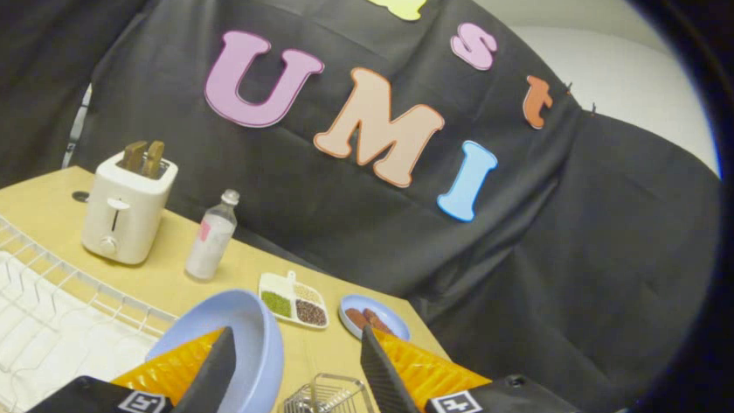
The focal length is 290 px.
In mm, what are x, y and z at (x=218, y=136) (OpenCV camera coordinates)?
(-395, -230, 688)

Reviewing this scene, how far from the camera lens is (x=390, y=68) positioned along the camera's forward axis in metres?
0.781

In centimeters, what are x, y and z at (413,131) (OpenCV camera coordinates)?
(15.1, -26.1, 85.0)

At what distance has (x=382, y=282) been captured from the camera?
914mm

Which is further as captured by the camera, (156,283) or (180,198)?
(180,198)

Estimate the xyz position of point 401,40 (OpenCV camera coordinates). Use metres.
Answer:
(0.142, -0.602, 0.768)

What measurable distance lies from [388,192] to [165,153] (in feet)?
2.205

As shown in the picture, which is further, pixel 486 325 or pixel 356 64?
pixel 486 325

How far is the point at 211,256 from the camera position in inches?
16.54

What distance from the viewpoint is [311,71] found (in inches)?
28.21

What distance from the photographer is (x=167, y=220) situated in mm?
537

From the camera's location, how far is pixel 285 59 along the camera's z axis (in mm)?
684

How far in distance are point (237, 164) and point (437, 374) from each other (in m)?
0.772

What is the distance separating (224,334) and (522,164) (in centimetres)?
116.1

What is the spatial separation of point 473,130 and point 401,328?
74.7 cm

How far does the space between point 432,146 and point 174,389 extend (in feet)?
2.990

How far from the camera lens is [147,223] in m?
0.346

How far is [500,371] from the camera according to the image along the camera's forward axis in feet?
2.680

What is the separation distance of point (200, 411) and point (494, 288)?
3.838 feet

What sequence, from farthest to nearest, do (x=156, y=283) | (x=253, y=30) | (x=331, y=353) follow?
(x=253, y=30) > (x=331, y=353) > (x=156, y=283)

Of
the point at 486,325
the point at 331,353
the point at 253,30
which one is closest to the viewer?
the point at 331,353

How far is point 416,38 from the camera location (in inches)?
30.68

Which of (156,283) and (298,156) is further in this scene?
(298,156)
